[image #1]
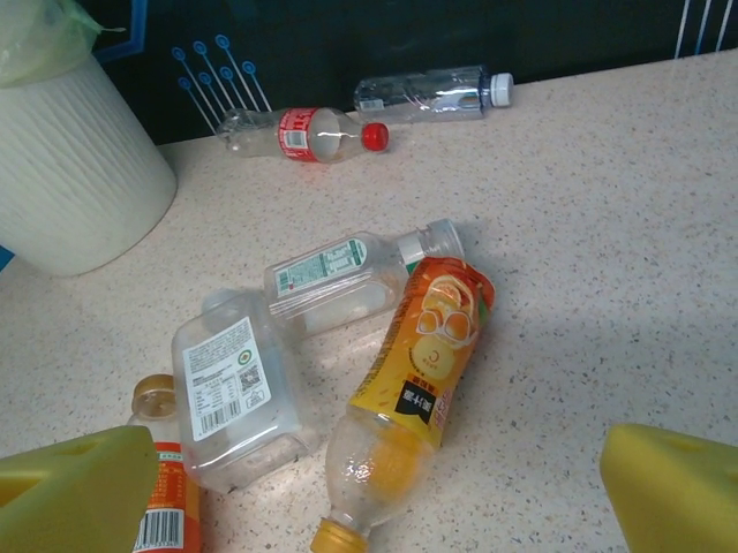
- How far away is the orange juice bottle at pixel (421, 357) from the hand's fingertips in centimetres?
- approx. 19.2 centimetres
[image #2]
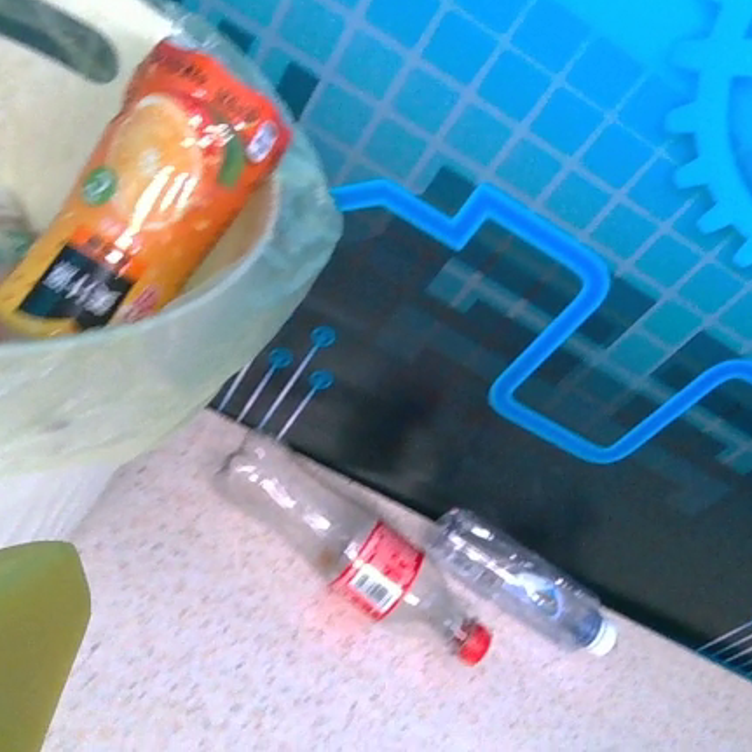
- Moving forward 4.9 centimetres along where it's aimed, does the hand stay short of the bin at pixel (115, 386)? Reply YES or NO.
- YES
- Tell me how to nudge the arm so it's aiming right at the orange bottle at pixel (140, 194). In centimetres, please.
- left by 10.4 centimetres, then up by 0.5 centimetres
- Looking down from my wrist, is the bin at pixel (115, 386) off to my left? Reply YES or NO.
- YES
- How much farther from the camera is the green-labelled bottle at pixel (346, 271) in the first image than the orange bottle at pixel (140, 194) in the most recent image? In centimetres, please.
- 10.0 centimetres
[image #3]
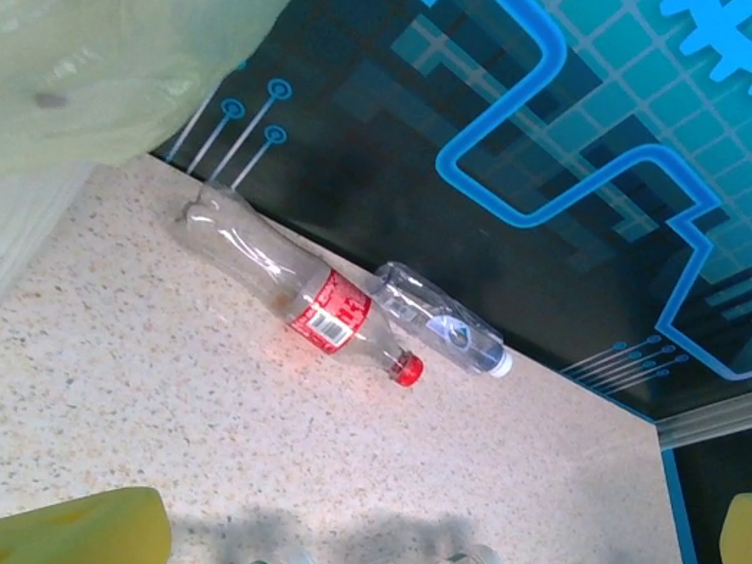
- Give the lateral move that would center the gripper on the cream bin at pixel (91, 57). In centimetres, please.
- left by 8.0 centimetres
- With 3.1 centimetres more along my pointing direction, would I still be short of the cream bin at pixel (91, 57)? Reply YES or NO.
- YES
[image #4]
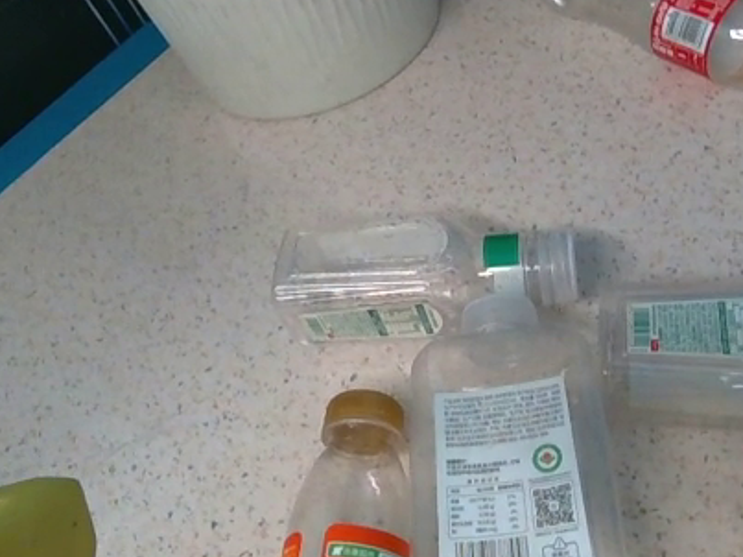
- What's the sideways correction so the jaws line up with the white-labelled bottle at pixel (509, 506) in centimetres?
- right by 2.9 centimetres
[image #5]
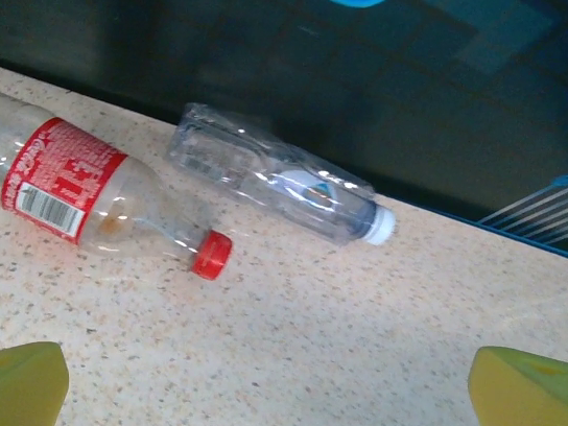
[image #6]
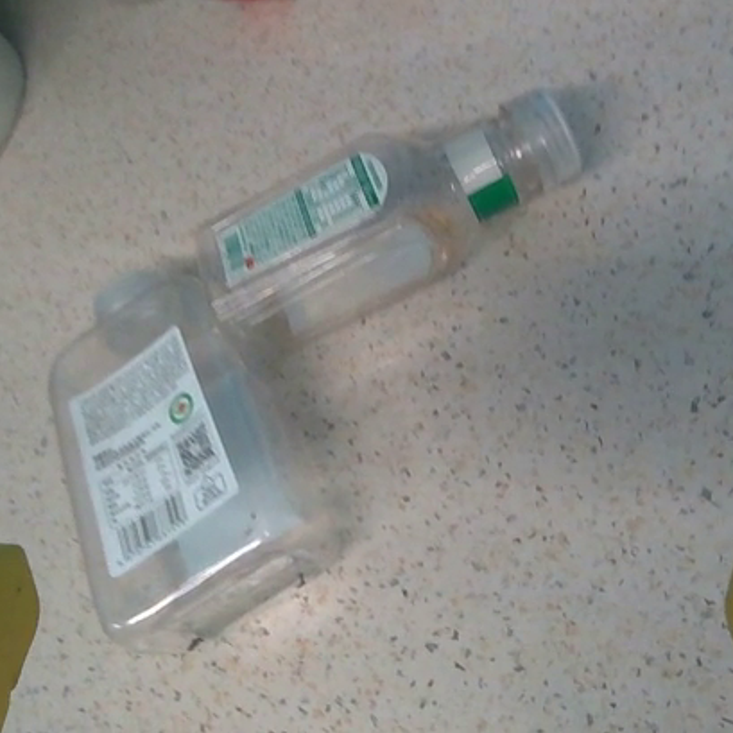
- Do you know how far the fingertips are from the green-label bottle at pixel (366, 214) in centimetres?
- approx. 19.5 centimetres
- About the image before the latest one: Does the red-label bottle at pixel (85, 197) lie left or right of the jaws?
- left
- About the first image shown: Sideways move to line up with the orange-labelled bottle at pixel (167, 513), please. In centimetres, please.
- left by 12.7 centimetres
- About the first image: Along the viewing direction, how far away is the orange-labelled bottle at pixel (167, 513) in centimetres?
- approx. 27.5 centimetres
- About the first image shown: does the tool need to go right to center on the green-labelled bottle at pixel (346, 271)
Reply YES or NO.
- NO
